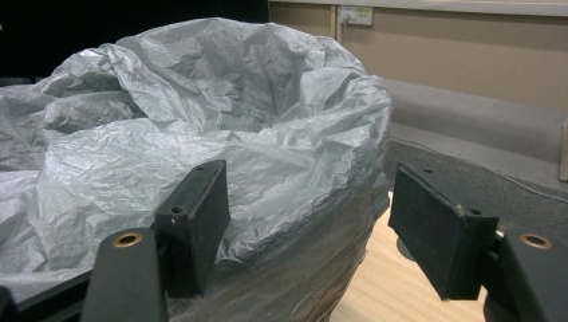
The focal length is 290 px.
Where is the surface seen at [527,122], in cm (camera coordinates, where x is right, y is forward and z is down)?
(144.1, 171.0, -22.7)

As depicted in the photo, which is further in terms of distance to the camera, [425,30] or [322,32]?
[322,32]

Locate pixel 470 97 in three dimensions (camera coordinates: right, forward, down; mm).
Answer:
(1302, 2012, -444)

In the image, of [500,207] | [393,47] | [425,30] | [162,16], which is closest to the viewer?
[162,16]

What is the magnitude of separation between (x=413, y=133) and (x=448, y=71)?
42.4cm

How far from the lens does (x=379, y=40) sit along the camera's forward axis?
1493 millimetres

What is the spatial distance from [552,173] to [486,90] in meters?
0.510

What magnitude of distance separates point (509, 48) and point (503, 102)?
2.933 feet

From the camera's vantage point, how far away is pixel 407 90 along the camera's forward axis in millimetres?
2150

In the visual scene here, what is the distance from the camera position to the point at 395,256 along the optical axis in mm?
382

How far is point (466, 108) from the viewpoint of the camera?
1897mm

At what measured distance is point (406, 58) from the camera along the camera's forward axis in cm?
145.9

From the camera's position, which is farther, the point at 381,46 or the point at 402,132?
the point at 402,132

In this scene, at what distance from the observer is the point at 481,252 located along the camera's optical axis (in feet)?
0.221

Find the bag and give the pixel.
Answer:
[201,101]

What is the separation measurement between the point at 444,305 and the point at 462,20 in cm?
131.8

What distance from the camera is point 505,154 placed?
1.498 m

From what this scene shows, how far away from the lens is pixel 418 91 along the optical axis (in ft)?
6.976
